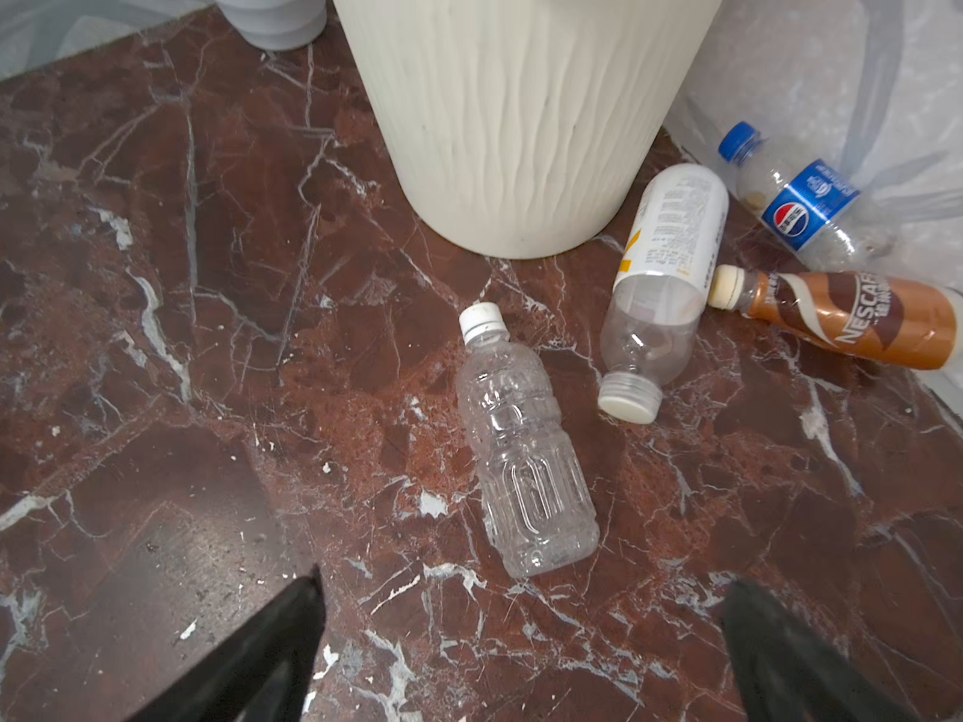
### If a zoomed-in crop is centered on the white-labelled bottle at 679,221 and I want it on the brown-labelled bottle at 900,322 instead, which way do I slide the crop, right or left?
Right

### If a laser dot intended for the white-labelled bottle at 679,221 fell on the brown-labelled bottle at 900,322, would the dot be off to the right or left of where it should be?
Right

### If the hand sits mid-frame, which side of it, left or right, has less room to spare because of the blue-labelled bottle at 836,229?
Right

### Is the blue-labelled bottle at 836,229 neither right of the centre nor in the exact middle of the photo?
No

